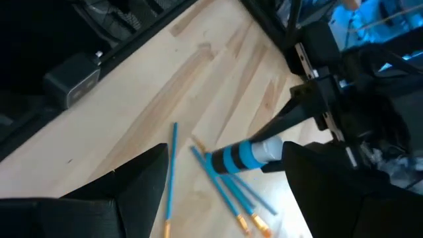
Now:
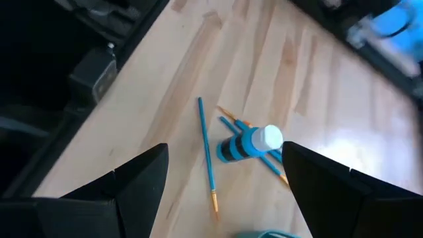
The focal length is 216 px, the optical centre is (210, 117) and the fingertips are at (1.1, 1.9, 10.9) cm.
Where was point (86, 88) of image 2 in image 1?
[61, 92]
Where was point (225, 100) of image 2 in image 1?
[200, 130]
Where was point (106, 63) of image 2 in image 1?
[90, 70]
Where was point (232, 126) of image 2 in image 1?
[201, 158]
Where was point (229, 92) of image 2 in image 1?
[206, 123]
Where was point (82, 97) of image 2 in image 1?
[54, 98]
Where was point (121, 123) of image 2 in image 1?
[88, 133]
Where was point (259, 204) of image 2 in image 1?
out of view
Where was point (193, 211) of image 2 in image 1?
out of view
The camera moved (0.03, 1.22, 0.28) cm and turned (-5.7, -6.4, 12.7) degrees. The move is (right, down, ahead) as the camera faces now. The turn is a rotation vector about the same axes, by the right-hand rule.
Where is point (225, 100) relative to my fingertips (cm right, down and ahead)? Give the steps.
Match in image 1: (200, 130)
Lens distortion: small
Corrected for the turn = (200, 130) rotated by (5.7, 6.4, -12.7) degrees = (225, 108)
Disparity in y = 108 − 100 = 8 px, too small to triangulate
Estimated depth ≈ 33.8 cm
Right of the camera = (x − centre x) × depth / focal length = (225 − 210) × 33.8 / 216 = 2.3 cm
Down from the camera = (y − centre y) × depth / focal length = (100 − 117) × 33.8 / 216 = -2.7 cm
From the fingertips = (right, down, depth) − fingertips = (2.3, -2.7, 33.8) − (1.1, 1.9, 10.9) = (1.2, -4.6, 22.9) cm
If I closed now, would that point be between the fingertips? no
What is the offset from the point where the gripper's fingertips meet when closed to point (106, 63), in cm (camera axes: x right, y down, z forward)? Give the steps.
Match in image 1: (90, 70)
Lens distortion: small
Corrected for the turn = (90, 70) rotated by (5.7, 6.4, -12.7) degrees = (108, 75)
Disparity in y = 75 − 63 = 12 px
Pixels from centre = 75 − 117 = -42 px
Depth = (focal length × move down − pixels from centre × move ahead) / disparity = (216 × 1.22 − (-42) × 0.28) / 12 = (263.52 − (-11.76)) / 12 = 275.28 / 12 = 22.9 cm
Right of the camera = (x − centre x) × depth / focal length = (106 − 210) × 22.9 / 216 = -11.0 cm
Down from the camera = (y − centre y) × depth / focal length = (63 − 117) × 22.9 / 216 = -5.7 cm
From the fingertips = (right, down, depth) − fingertips = (-11.0, -5.7, 22.9) − (1.1, 1.9, 10.9) = (-12.1, -7.6, 12.0) cm
If I closed now, would that point be between the fingertips? no
